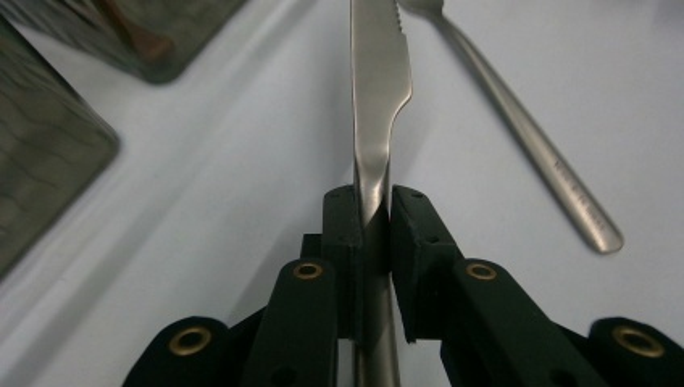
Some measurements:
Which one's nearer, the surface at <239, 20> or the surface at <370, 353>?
surface at <370, 353>
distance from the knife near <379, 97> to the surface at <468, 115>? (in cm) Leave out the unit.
6.8
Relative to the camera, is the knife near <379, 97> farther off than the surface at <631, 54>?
No.
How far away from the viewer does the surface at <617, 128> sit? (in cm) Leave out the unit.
15.3
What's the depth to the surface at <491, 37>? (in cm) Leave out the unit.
17.2
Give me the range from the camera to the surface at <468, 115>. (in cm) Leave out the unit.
15.3
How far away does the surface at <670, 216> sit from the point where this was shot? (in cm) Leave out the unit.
13.7
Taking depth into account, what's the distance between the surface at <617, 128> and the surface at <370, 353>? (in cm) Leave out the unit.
15.1
